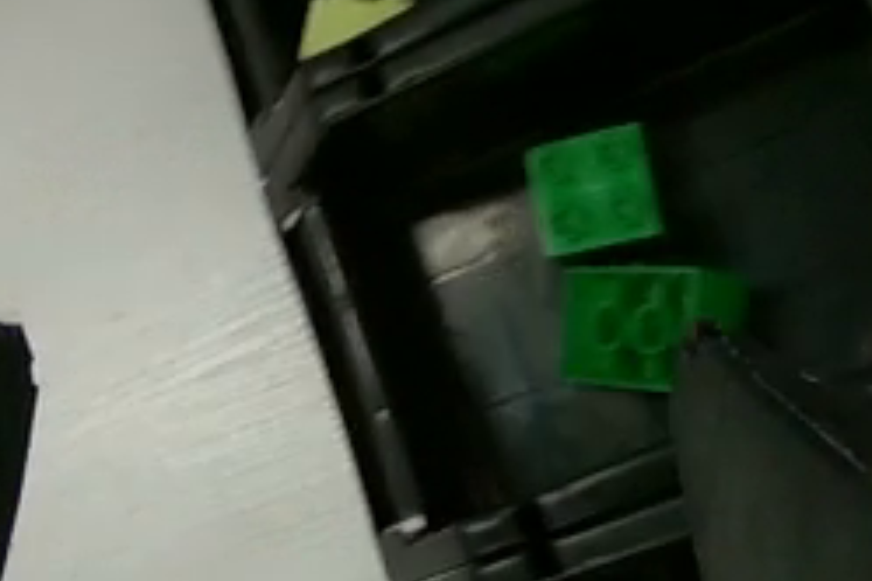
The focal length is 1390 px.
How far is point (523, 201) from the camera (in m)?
0.40
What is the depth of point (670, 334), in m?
0.35
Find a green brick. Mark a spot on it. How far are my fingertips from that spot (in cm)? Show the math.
Where the fingertips would meet: at (345, 356), depth: about 14.9 cm
Green brick: at (593, 201), depth: about 37.2 cm
Ahead = object depth - fingertip depth = 37.2 - 14.9 = 22.3 cm
Right of the fingertips: about 6.7 cm
Down from the fingertips: about -1.0 cm
Straight-line distance = sqrt(ahead^2 + right^2 + down^2) = sqrt(22.3^2 + 6.7^2 + (-1.0)^2) = 23.3 cm
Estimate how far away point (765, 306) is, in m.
0.37
